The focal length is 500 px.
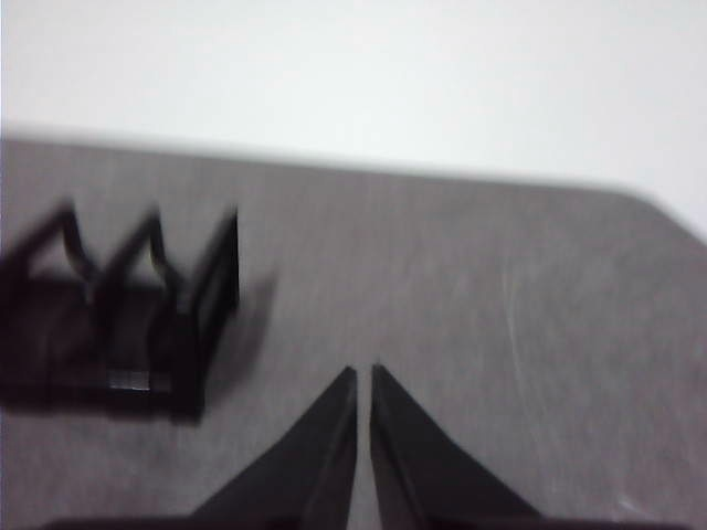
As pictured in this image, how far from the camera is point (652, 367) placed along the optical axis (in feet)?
1.208

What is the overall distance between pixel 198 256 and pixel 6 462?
9.06 inches

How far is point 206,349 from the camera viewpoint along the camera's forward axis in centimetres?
30.5

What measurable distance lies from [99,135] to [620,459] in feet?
2.369

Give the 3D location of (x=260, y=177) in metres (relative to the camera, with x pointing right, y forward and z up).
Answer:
(-0.133, 0.647, 0.112)

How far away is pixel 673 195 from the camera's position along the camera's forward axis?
2.399ft

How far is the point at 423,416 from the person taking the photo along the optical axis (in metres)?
0.094

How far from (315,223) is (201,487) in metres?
0.329

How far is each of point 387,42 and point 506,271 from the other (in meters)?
0.348

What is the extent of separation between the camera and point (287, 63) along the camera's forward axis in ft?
2.145

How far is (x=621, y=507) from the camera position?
0.854 ft

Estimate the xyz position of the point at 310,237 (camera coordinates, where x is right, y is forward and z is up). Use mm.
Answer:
(-52, 505, 26)

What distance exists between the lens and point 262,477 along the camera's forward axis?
2.96 inches

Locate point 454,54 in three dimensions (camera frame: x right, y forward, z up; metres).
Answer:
(0.119, 0.646, 0.270)

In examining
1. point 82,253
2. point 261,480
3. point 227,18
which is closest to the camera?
point 261,480

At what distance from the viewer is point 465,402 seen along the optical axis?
1.046 ft

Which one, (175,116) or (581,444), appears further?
(175,116)

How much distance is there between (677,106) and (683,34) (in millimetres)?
91

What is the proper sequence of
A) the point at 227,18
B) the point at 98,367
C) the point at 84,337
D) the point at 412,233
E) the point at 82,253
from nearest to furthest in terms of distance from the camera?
1. the point at 98,367
2. the point at 84,337
3. the point at 82,253
4. the point at 412,233
5. the point at 227,18

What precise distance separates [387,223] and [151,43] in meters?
0.393

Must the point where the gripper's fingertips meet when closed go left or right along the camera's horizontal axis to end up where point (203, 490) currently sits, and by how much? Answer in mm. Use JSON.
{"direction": "left", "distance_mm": 80}

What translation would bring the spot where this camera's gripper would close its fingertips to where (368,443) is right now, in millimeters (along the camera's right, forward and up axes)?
(2, 159, -72)

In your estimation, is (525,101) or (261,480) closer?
(261,480)

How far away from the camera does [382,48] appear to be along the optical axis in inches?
25.34

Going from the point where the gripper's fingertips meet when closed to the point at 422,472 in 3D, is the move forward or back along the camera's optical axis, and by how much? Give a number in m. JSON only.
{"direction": "back", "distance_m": 0.047}

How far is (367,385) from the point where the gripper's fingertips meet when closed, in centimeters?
20.6

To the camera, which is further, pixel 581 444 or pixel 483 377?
pixel 483 377
